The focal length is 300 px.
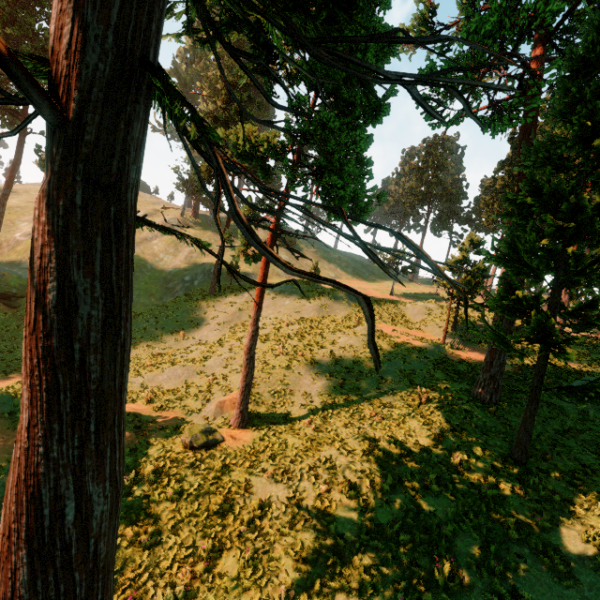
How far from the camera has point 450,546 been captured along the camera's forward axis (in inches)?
344

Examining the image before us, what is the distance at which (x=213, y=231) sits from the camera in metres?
55.9

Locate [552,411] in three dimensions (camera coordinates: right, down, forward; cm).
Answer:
(1215, 534, 1443)

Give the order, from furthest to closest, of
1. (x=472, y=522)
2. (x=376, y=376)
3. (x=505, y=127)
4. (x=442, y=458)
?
(x=376, y=376) → (x=505, y=127) → (x=442, y=458) → (x=472, y=522)

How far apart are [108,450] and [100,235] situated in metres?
3.48

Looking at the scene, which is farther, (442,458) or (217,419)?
(217,419)

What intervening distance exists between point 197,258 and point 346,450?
40.2 meters

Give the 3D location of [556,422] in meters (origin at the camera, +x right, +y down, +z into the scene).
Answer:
(11.58, 5.52, 13.55)

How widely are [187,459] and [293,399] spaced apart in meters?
6.87

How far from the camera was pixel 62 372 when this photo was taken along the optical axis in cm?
431

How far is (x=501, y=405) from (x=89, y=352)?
676 inches

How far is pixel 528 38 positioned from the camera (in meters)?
16.9

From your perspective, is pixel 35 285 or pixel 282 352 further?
pixel 282 352

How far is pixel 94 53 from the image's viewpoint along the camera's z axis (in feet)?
13.2

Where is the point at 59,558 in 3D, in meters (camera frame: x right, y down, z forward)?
(-3.73, 4.00, 4.65)

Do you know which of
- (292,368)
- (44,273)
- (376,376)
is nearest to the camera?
(44,273)

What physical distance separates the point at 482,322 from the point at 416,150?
188 ft

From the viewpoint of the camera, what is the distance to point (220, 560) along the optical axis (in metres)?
9.36

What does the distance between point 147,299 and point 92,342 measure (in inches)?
1414

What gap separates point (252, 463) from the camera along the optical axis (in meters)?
12.8

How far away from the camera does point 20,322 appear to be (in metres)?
28.5

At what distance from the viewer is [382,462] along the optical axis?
11844 millimetres

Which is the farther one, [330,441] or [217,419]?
[217,419]
